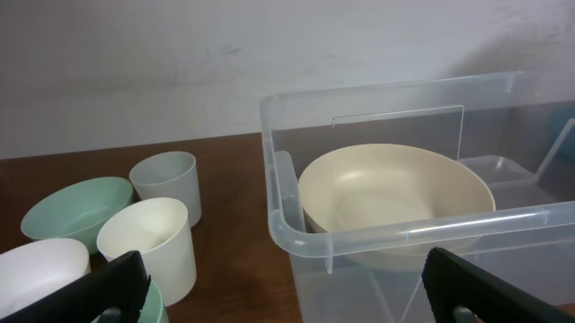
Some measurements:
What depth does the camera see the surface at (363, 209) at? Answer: 14.2 in
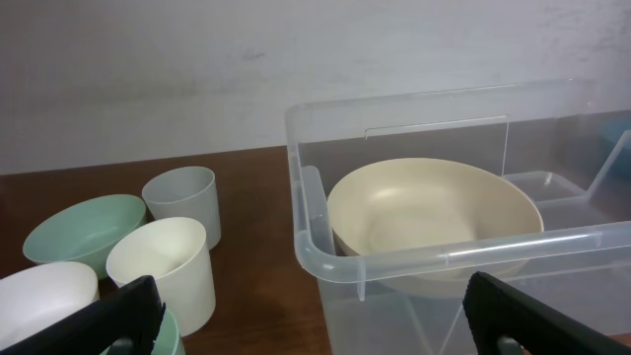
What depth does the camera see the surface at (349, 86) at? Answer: 22.8 in
